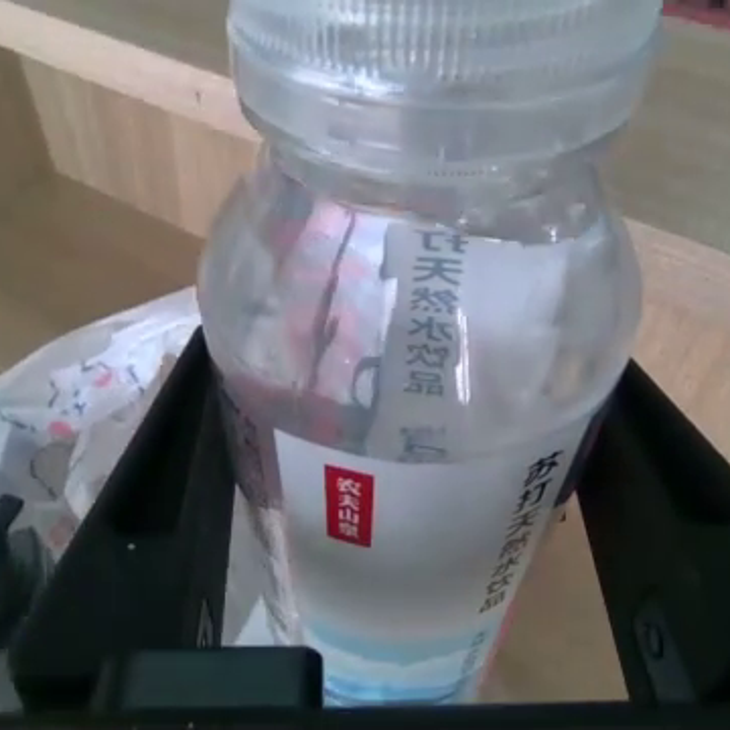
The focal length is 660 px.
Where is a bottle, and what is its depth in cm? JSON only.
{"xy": [422, 272], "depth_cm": 7.3}
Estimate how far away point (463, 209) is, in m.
0.070
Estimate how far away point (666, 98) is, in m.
0.272
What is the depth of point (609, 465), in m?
0.098
